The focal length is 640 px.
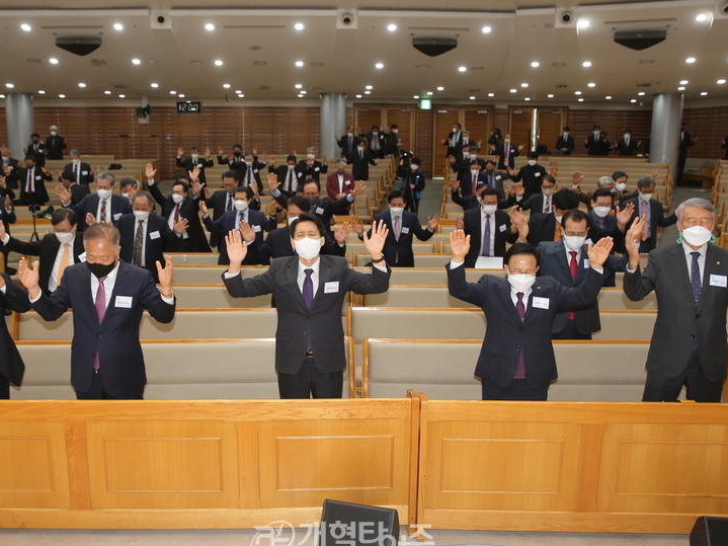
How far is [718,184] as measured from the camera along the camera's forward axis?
14.3 meters

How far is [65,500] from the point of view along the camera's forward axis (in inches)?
128

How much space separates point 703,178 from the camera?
66.3 feet

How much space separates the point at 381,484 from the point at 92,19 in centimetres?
1139

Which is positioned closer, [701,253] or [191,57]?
[701,253]

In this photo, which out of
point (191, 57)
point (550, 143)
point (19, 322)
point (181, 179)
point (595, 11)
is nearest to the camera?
point (19, 322)

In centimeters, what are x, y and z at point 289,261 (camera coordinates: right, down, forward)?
(-43, -6, 361)

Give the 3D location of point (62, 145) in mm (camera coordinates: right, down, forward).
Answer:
(-8365, -3534, 17146)

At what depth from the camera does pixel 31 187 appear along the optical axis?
36.3 feet

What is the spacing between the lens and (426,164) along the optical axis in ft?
74.0

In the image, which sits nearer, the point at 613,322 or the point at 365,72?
the point at 613,322

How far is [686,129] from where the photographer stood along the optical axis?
22.4 meters

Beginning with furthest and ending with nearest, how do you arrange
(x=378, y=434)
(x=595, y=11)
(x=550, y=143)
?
(x=550, y=143) > (x=595, y=11) > (x=378, y=434)

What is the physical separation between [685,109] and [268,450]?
23.3 metres

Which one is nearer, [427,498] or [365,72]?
[427,498]

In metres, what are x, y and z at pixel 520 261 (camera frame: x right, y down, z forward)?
(0.84, -0.06, 3.50)

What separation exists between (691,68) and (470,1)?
647 centimetres

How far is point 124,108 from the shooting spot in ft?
70.2

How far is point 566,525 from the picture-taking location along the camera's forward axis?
3.39m

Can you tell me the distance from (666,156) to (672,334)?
17321 millimetres

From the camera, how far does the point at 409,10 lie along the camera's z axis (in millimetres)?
11674

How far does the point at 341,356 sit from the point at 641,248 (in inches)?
221

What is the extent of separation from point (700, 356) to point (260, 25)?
10.5m
